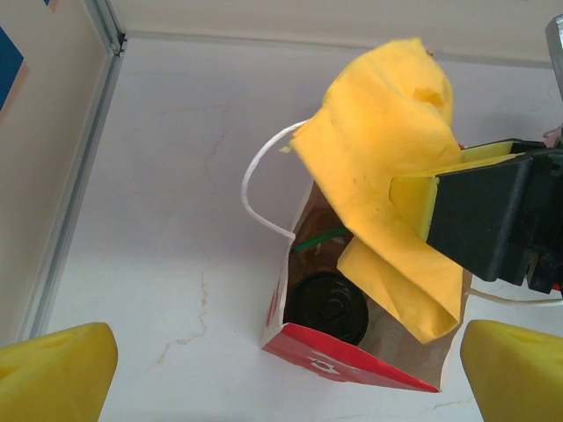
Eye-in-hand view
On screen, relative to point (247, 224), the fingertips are lower.
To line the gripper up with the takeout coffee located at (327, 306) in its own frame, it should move 44mm right and 173mm down.
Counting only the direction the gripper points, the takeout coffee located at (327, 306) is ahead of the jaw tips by 211mm.
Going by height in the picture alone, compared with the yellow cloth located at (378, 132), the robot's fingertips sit lower.
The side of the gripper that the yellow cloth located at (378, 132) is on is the right.
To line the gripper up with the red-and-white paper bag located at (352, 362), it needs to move 46mm right.
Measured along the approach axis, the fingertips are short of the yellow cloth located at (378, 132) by 135mm.
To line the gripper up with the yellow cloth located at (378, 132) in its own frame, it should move 55mm right and 25mm up.
